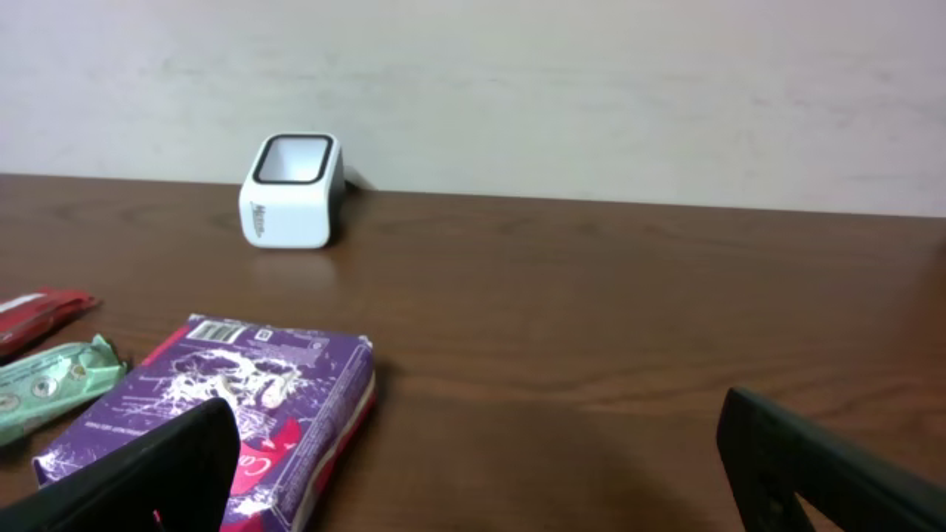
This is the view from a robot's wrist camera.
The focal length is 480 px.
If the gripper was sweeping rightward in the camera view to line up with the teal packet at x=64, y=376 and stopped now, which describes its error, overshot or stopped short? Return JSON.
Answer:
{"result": "overshot"}
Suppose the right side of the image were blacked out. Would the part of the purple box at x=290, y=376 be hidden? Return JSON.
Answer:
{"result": "no"}
